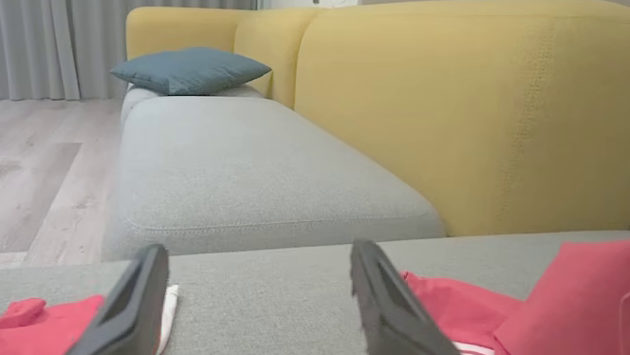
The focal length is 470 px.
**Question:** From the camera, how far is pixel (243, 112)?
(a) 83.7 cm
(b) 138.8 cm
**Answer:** b

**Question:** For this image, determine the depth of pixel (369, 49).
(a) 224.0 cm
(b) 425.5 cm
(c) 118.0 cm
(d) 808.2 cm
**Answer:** c

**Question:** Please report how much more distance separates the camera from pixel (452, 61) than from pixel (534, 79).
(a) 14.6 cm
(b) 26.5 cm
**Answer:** a

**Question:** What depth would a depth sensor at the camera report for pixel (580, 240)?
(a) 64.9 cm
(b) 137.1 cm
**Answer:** a

